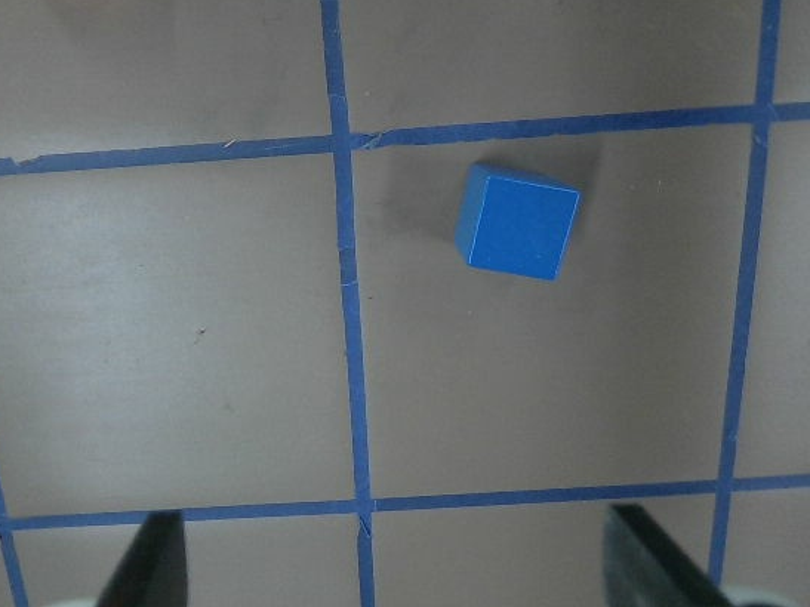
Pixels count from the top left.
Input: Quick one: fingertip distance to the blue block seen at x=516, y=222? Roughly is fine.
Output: 22 centimetres from the fingertips.
